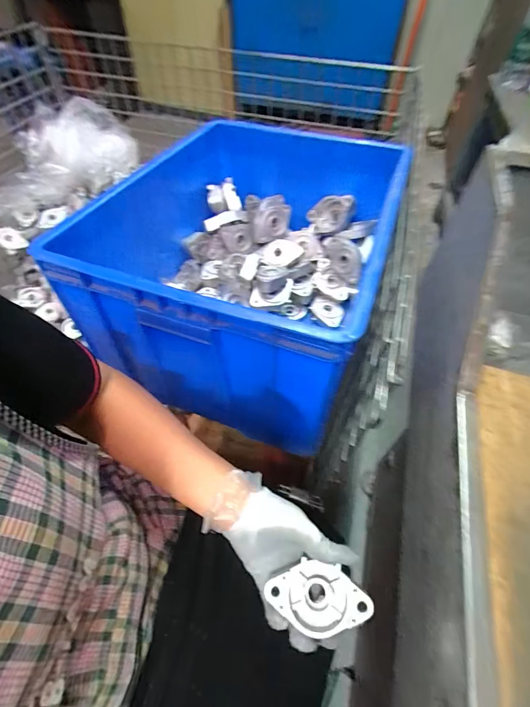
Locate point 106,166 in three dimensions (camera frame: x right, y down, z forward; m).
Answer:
(-0.521, -0.616, 1.137)

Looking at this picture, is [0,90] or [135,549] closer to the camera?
[135,549]

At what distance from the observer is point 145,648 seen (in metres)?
0.366

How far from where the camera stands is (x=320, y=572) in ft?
1.159

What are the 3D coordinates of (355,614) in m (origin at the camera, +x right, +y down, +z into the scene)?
(0.086, 0.249, 0.330)

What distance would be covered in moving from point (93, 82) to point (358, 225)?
104.3 cm

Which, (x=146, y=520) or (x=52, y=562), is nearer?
(x=52, y=562)

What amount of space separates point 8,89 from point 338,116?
101.4 cm

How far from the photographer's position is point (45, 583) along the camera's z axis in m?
0.213

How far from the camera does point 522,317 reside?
607 mm

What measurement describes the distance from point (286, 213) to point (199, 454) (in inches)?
22.33

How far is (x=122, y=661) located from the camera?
0.335 m

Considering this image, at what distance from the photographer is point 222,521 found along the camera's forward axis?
0.360m

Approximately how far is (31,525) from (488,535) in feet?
1.073

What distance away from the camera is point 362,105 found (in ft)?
3.539

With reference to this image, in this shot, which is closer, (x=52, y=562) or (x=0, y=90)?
(x=52, y=562)

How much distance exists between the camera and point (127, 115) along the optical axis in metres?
1.180

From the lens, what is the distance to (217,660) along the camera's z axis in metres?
0.453

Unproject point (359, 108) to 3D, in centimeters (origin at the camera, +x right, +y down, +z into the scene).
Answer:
(29.7, -76.8, 108.2)

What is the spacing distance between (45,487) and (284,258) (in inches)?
24.54

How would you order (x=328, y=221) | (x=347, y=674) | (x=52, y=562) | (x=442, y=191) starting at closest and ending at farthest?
(x=52, y=562), (x=328, y=221), (x=347, y=674), (x=442, y=191)

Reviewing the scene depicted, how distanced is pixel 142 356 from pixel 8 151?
1050mm

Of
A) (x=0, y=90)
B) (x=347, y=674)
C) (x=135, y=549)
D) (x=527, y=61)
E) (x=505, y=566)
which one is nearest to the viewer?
(x=505, y=566)
